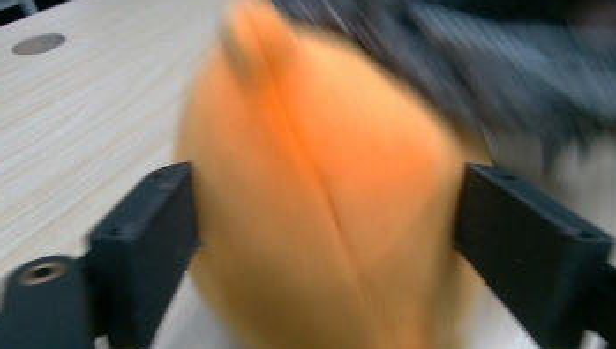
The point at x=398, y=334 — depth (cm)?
It's 8.6 cm away.

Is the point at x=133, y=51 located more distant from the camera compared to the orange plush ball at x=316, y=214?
Yes

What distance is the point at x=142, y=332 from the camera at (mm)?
It's about 67 mm away.

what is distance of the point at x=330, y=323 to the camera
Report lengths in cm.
Depth: 8.4 cm.

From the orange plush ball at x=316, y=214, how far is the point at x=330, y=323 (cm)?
Estimated: 2.4 cm.

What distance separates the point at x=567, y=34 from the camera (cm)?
13.0 cm.

